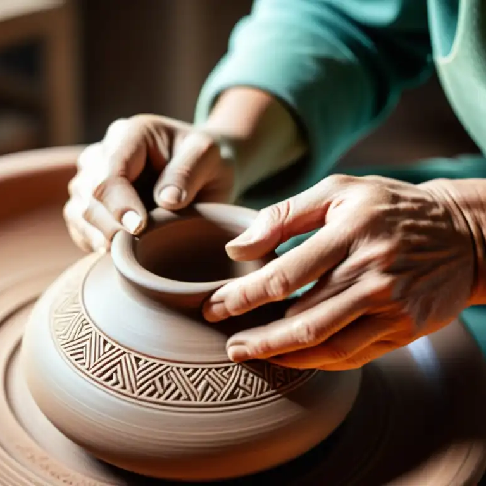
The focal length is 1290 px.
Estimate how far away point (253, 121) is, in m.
1.042
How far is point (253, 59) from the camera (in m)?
1.083
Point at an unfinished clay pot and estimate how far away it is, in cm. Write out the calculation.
Location: (172, 359)
Edge pixels: (53, 286), (314, 444)
Span in the image = sqrt((314 - 53)^2 + (444 - 286)^2) = 305 px
Actual span ≈ 19.5 cm
Depth = focal length * actual span / span in the image = 1290 * 19.5 / 305 = 82.5 cm
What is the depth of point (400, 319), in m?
0.818
